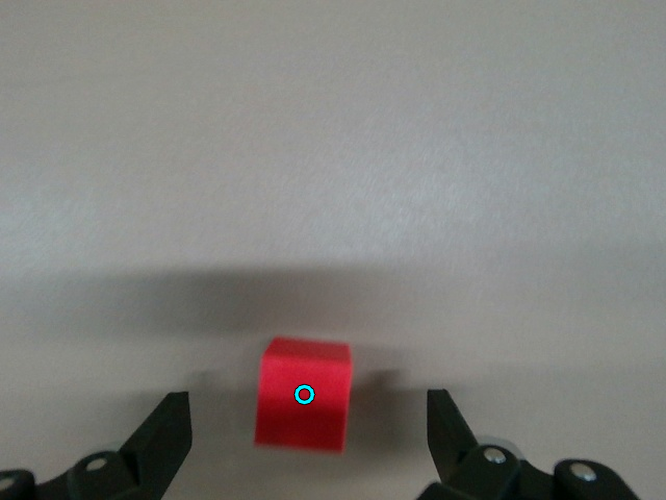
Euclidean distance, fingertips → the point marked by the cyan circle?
0.013 meters

